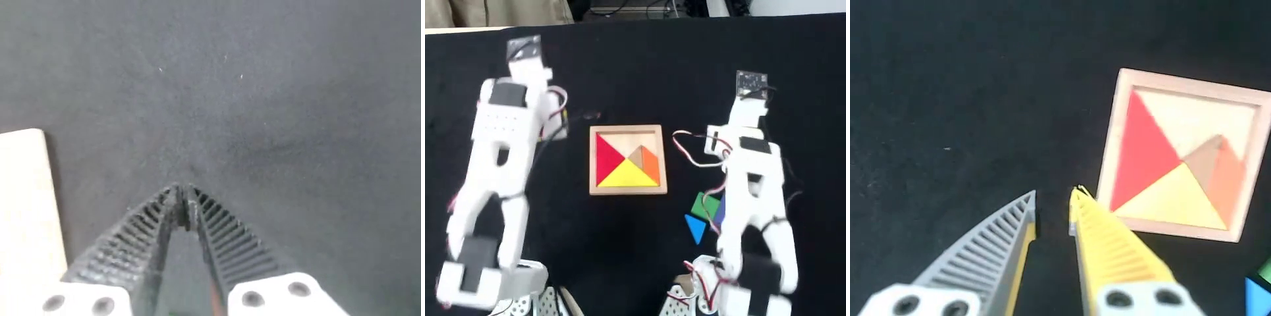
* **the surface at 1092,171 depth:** 22.8 centimetres
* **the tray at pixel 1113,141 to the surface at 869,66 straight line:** 17.8 centimetres
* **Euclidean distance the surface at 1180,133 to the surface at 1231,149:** 4.3 centimetres
